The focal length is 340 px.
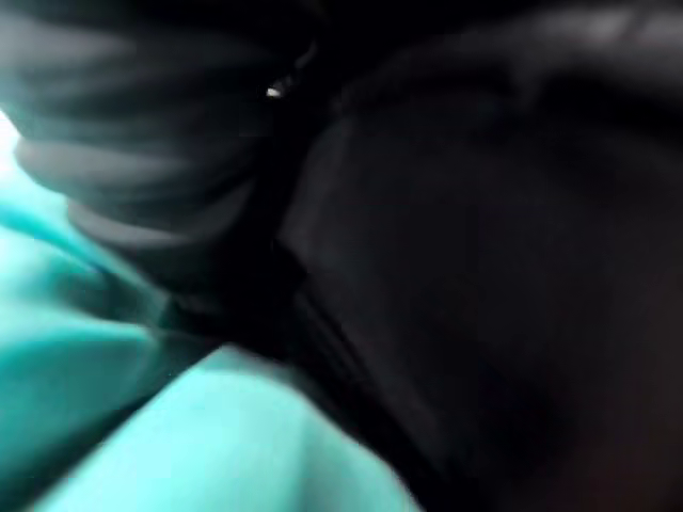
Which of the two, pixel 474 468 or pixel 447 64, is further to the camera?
pixel 447 64

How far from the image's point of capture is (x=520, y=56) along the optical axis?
0.297ft

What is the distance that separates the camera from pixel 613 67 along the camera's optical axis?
0.08m

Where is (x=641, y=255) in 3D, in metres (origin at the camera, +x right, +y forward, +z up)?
(0.071, 0.076, 0.004)

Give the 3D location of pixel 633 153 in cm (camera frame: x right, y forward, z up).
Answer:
(7.4, 8.1, 2.9)

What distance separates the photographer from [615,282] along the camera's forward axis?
8.2 centimetres

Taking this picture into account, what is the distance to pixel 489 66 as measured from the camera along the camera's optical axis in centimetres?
9.5

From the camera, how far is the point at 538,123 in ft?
0.31

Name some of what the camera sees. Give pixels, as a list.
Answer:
- teal cloth (160, 426)

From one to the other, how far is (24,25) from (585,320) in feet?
0.52

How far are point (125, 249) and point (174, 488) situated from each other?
5.2 cm

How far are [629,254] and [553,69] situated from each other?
0.169 ft

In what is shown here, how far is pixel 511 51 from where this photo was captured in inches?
3.58

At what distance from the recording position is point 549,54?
3.45 inches

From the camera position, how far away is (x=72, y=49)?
84mm

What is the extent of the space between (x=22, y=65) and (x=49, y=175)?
4.6 centimetres

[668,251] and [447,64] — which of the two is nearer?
[668,251]
